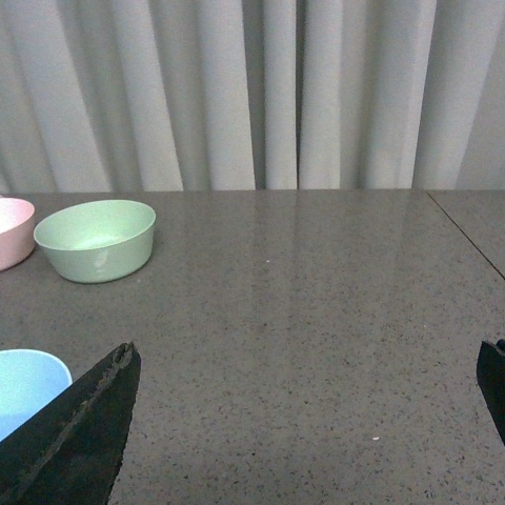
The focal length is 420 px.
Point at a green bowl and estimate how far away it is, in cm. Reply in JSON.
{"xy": [85, 228], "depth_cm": 48.0}
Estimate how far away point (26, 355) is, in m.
0.208
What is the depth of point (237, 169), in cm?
63.4
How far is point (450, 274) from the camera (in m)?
0.425
